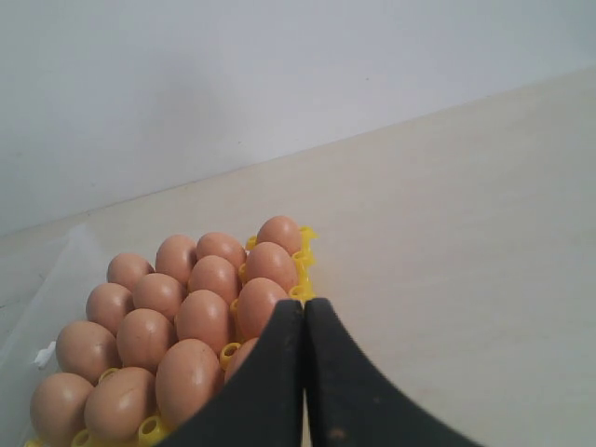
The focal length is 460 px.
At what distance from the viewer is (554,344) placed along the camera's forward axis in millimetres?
312

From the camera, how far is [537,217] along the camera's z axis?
1.382 ft

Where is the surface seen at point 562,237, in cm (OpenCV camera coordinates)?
(22.4, 2.7, 39.1)

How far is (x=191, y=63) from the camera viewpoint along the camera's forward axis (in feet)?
2.084

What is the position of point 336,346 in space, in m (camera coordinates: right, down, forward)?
(0.008, 0.028, 0.091)

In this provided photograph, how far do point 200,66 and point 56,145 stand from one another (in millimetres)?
257

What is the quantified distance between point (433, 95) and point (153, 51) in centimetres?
39.8

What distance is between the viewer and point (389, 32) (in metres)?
0.620

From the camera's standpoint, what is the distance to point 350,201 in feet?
1.778

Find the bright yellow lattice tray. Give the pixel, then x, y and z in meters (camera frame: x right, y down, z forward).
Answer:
(300, 263), at (0.003, 0.049, 0.392)

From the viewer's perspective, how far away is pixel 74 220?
0.738 meters

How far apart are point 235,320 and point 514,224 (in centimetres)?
26.6

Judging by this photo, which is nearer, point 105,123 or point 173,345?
point 173,345

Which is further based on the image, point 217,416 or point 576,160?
point 576,160

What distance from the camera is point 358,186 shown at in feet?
1.856

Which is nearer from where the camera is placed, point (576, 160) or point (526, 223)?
point (526, 223)

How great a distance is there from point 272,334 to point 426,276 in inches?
12.95

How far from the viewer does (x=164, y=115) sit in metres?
0.674
